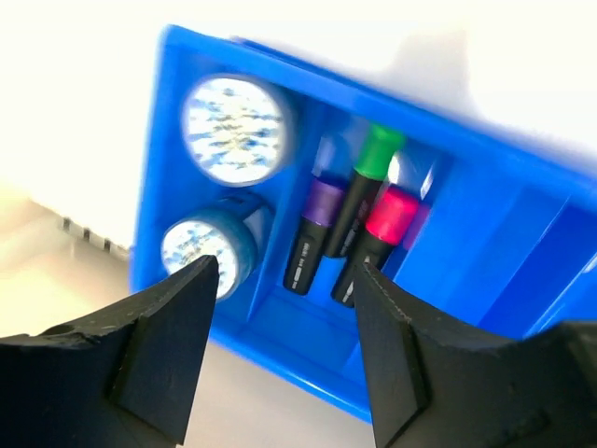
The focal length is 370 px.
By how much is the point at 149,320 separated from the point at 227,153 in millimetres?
150

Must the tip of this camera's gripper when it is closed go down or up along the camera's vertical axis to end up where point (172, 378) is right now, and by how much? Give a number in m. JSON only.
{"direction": "down", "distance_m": 0.024}

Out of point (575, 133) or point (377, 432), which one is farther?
point (575, 133)

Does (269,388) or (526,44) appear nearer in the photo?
(526,44)

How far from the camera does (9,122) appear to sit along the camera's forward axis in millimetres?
341

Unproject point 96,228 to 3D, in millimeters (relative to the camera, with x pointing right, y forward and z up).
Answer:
(-216, 389, -1)

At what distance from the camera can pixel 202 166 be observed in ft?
0.744

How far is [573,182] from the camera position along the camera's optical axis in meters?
0.156

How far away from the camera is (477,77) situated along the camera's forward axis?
0.735ft

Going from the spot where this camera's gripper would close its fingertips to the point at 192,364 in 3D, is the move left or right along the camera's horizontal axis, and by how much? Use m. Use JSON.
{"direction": "left", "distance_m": 0.028}

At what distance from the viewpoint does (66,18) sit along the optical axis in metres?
0.302

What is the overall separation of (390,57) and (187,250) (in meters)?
0.188

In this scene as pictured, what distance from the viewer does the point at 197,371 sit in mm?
123

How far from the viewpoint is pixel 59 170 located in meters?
0.374

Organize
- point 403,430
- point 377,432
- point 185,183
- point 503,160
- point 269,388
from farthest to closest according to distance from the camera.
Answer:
point 269,388 → point 185,183 → point 503,160 → point 377,432 → point 403,430

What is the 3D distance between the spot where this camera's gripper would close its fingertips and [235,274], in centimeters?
11.1

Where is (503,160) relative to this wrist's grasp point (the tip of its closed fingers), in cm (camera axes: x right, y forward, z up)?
(9.7, 1.2, 4.7)

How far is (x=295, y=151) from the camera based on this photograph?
0.220 meters

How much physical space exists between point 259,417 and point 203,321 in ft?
1.098

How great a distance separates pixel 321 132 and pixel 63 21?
243 millimetres

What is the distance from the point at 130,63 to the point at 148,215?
0.141 m

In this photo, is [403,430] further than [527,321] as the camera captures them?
No

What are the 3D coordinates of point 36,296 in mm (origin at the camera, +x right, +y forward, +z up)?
(-293, 406, -77)

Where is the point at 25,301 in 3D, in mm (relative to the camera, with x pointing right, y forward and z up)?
(-301, 400, -81)

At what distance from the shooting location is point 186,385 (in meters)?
0.110

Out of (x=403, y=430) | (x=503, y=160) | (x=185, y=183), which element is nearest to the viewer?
(x=403, y=430)

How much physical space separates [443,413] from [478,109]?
217 millimetres
